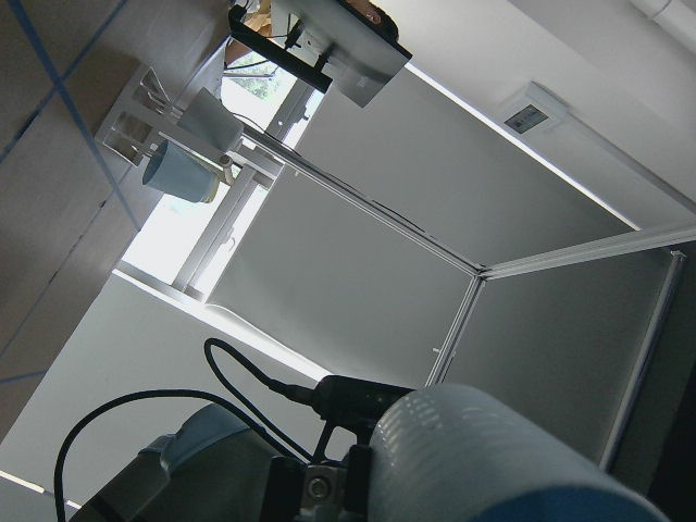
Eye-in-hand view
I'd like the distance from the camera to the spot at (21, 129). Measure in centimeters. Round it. 53 cm.
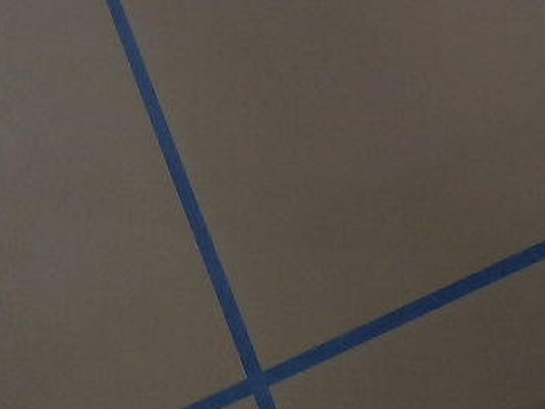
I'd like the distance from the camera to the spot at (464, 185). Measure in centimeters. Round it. 45 cm.
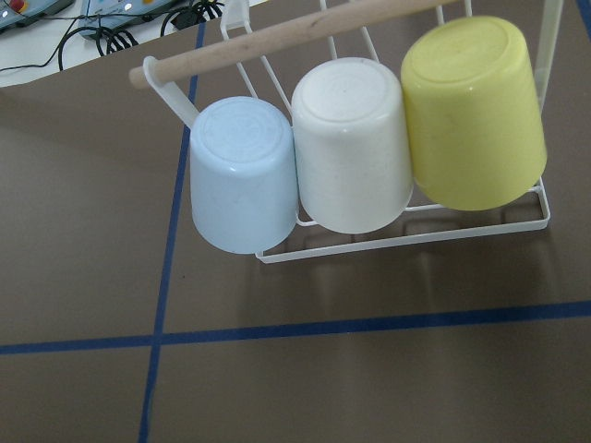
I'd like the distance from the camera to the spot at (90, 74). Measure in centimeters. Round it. 60 cm.
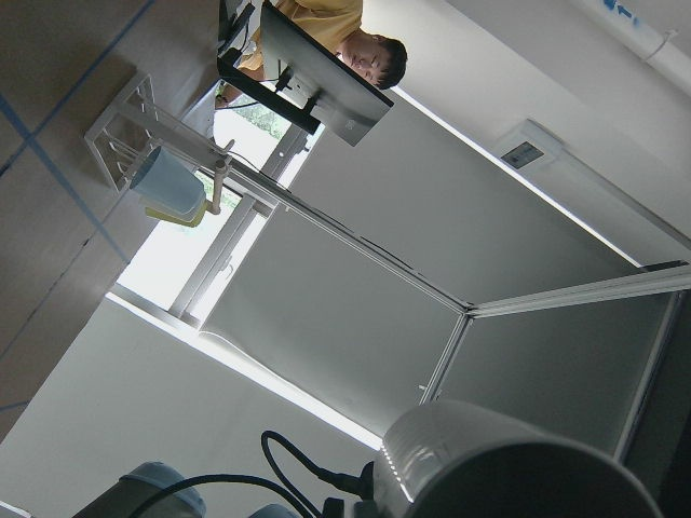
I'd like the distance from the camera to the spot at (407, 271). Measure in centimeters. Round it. 149 cm.
